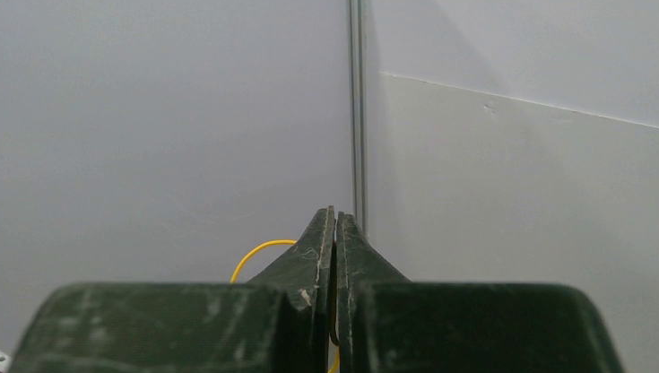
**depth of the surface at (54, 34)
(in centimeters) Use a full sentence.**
From the lens, the surface at (54, 34) is about 63.0 centimeters away.

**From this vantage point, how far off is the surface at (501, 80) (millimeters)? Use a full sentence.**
The z-distance from the camera to the surface at (501, 80) is 611 millimeters.

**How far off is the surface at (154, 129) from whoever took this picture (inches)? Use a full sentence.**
Looking through the camera, the surface at (154, 129) is about 29.4 inches away.

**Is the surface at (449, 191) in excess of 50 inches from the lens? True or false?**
false

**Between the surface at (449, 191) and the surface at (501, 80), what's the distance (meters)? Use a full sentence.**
The segment joining the surface at (449, 191) and the surface at (501, 80) has a length of 0.243 meters.

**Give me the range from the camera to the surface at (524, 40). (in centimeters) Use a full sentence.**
From where the picture was taken, the surface at (524, 40) is about 56.3 centimeters away.

